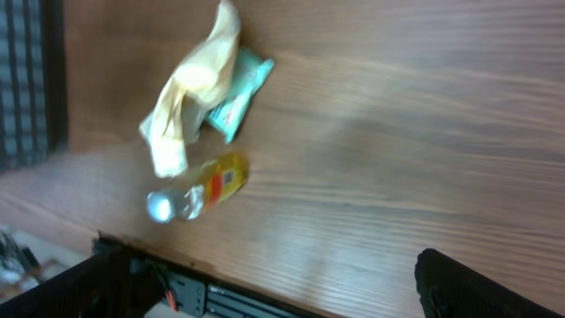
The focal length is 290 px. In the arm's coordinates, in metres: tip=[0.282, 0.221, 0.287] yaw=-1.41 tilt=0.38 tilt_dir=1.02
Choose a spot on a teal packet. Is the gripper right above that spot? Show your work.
Teal packet: at (252, 69)
Where the gripper would land: (346, 144)
Error right in the image: about -0.123 m
Error up in the image: about 0.096 m
Image right, in the arm's axes = (cos(yaw), sin(yaw)) = (cos(-1.41), sin(-1.41)) = (0.160, -0.987)
Image up, in the arm's axes = (-sin(yaw), cos(yaw)) = (0.987, 0.160)
Move = error right * image right + error up * image up = -0.123 * (0.160, -0.987) + 0.096 * (0.987, 0.160) = (0.075, 0.137) m
New position = tip + move = (0.282, 0.221) + (0.075, 0.137) = (0.357, 0.358) m
Length of the move = sqrt(0.075^2 + 0.137^2) = 0.156 m
Lined up (within 0.02 m)? 0.156 >= 0.02, so no
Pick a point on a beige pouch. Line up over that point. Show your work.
Beige pouch: at (197, 87)
Where the gripper would land: (346, 144)
Error right in the image: about -0.150 m
Error up in the image: about 0.069 m
Image right, in the arm's axes = (cos(yaw), sin(yaw)) = (cos(-1.41), sin(-1.41)) = (0.160, -0.987)
Image up, in the arm's axes = (-sin(yaw), cos(yaw)) = (0.987, 0.160)
Move = error right * image right + error up * image up = -0.150 * (0.160, -0.987) + 0.069 * (0.987, 0.160) = (0.044, 0.159) m
New position = tip + move = (0.282, 0.221) + (0.044, 0.159) = (0.326, 0.380) m
Length of the move = sqrt(0.044^2 + 0.159^2) = 0.165 m
Lined up before the move (within 0.02 m)? 0.165 >= 0.02, so no
